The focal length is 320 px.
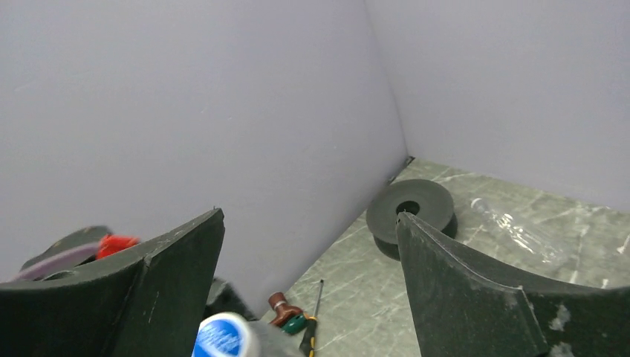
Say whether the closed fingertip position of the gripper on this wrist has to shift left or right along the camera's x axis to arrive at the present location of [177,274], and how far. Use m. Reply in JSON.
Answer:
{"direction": "left", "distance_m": 0.041}

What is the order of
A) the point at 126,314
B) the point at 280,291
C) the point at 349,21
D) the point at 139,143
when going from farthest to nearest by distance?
the point at 280,291, the point at 349,21, the point at 139,143, the point at 126,314

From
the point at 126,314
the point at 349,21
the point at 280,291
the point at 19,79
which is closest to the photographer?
the point at 126,314

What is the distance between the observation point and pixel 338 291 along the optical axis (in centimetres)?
72.7

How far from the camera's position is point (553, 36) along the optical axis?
52.3cm

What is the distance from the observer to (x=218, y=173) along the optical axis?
63.5cm

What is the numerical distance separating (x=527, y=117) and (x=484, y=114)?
0.090 m

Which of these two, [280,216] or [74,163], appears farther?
[280,216]

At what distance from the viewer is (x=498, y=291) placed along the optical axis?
0.063 meters

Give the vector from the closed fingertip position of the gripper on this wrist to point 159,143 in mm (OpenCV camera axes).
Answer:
(-275, -76, 409)

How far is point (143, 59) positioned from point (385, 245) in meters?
0.615

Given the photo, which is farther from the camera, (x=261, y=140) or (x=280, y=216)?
(x=280, y=216)

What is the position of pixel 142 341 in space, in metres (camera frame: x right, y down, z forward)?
(-0.047, 0.043, 0.084)

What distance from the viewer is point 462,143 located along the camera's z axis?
32.03 inches

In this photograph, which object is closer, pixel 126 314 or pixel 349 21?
pixel 126 314

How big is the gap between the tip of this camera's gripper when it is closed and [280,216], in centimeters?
61.2

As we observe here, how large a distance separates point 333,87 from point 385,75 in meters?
0.180

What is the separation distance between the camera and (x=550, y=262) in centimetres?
59.5

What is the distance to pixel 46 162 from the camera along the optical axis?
47.1 centimetres

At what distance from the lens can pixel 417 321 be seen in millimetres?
118

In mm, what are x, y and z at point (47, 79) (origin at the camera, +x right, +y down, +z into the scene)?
(-390, -139, 454)

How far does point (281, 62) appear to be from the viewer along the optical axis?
2.166ft

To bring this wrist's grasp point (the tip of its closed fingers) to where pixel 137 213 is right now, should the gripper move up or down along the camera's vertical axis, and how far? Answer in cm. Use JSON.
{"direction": "down", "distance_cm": 4.4}

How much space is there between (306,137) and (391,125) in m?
0.296

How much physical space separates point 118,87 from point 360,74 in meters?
0.523

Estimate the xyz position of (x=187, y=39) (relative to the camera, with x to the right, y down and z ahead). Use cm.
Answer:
(-22.8, -23.6, 54.8)

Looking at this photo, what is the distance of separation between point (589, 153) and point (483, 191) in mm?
225
